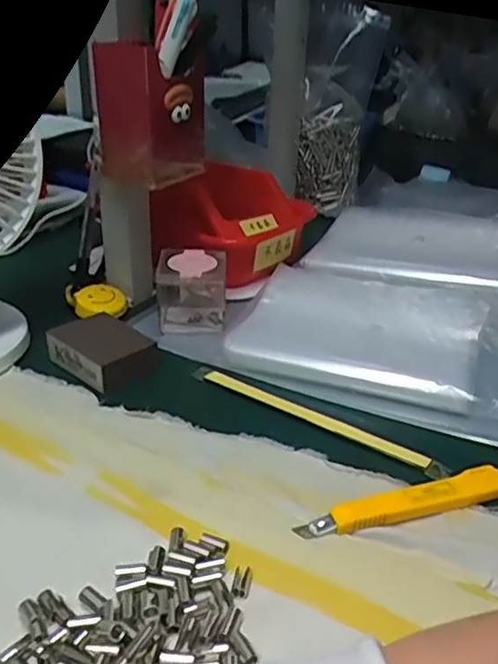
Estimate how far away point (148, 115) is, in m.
0.461
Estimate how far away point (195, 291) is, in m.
0.511
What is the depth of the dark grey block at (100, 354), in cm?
46.9
